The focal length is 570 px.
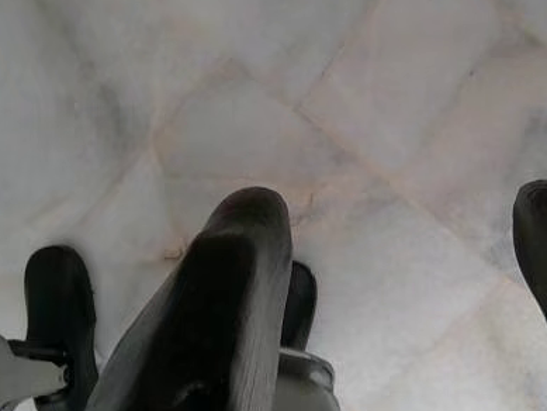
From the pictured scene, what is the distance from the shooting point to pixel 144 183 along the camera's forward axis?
0.690 metres

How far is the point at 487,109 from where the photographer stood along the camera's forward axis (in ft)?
2.113

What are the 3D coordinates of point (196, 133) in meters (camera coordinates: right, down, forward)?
(-0.090, -0.086, 0.685)

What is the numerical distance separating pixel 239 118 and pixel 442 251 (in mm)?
283

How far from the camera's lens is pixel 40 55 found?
28.09 inches

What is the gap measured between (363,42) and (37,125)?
401 millimetres

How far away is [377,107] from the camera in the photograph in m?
0.660

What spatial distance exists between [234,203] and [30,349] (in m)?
0.537

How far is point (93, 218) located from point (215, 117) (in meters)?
0.184

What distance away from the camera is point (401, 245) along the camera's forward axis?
0.651 meters

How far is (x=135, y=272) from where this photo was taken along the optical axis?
68.7 cm

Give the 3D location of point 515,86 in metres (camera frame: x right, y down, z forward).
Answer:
(0.288, -0.141, 0.641)

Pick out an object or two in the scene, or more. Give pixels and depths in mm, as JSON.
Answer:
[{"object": "marble floor", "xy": [485, 44], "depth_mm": 647}]

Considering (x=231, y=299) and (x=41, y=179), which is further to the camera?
(x=41, y=179)

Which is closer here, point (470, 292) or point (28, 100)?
point (470, 292)

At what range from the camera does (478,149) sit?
64.4cm

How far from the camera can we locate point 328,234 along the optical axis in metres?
0.663
